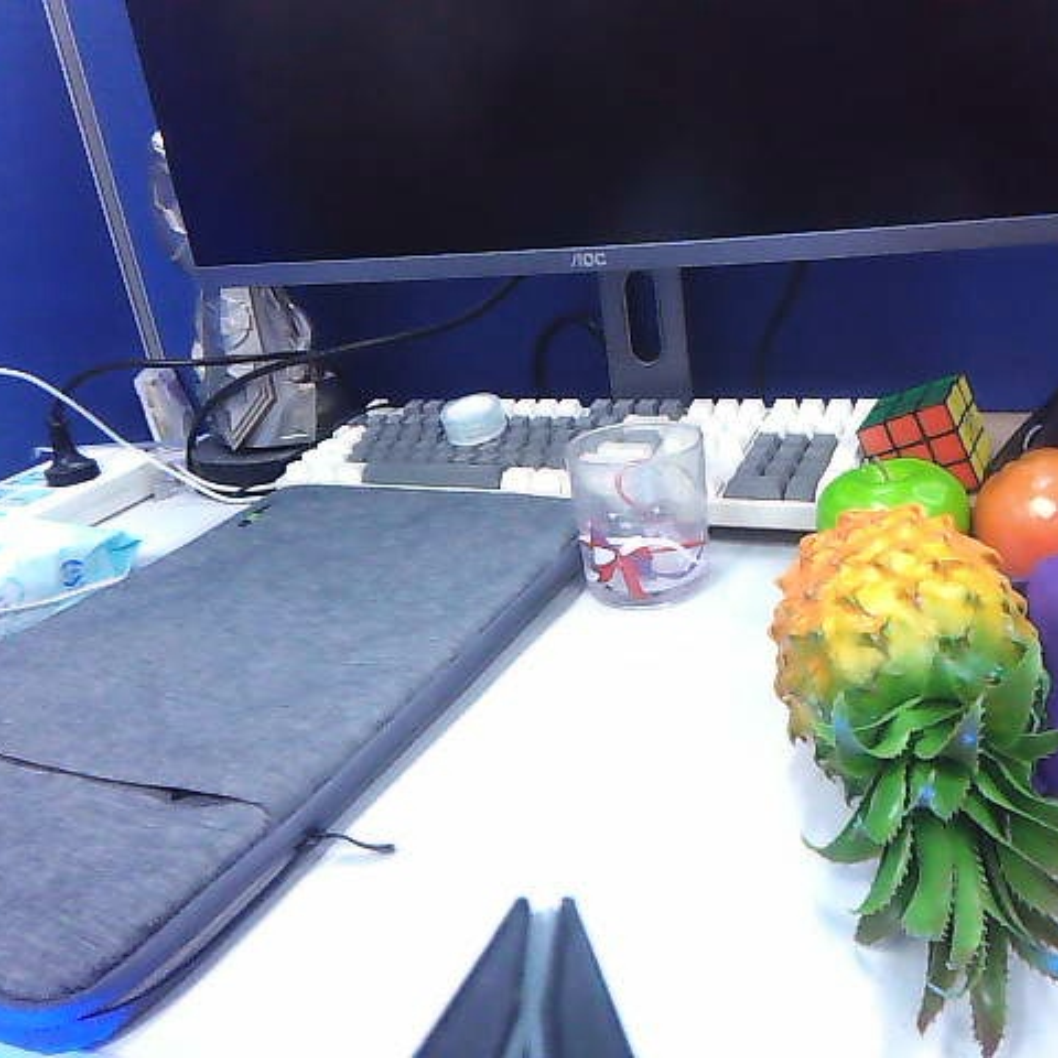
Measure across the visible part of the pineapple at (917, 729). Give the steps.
Actual span ≈ 16.6 cm
Opposite edges: (828, 528), (1019, 957)
Span in pixels = √((1019 − 828)² + (957 − 528)²) = 470 px
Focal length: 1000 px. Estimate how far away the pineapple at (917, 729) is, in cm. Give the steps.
Distance from the camera = focal length × actual span ÷ span in pixels = 1000 × 16.6 ÷ 470 = 35.3 cm
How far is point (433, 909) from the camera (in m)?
0.370
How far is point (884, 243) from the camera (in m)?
0.589
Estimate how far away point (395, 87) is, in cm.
64.1
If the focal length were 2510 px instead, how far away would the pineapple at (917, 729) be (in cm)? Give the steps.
Distance from the camera = focal length × actual span ÷ span in pixels = 2510 × 16.6 ÷ 470 = 88.7 cm
